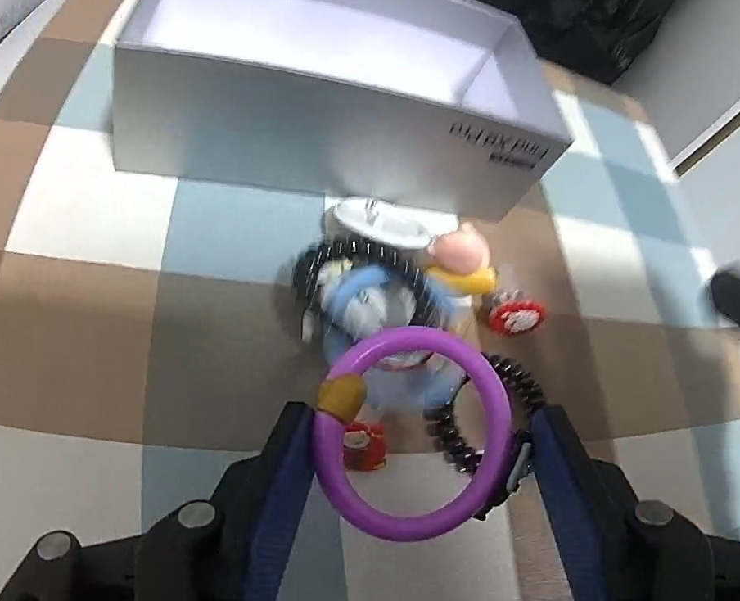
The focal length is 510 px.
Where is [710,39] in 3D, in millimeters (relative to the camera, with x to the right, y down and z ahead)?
(356, -282, 394)

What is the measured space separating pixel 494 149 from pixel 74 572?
0.196 m

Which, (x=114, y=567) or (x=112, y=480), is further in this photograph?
(x=112, y=480)

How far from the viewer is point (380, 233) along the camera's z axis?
19.5 cm

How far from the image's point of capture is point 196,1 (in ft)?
0.681

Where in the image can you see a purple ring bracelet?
(481, 503)

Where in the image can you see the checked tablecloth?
(97, 310)

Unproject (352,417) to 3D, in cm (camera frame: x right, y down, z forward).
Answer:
(-0.4, 2.7, 11.5)

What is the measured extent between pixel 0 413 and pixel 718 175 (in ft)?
2.136

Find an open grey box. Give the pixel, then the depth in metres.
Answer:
(260, 106), 0.165 metres

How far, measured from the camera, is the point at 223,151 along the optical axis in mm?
182

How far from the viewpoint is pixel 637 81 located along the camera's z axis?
0.508 metres

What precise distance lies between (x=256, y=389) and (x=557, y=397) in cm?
12.6

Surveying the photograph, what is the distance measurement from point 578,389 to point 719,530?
4.79 inches

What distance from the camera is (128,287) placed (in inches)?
6.50

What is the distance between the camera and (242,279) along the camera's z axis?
0.600 ft

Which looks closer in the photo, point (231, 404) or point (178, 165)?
point (231, 404)

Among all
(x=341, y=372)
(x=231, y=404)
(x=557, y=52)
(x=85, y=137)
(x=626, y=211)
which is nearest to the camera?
(x=341, y=372)

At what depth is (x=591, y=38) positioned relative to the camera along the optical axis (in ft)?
1.476

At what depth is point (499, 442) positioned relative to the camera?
4.37 inches
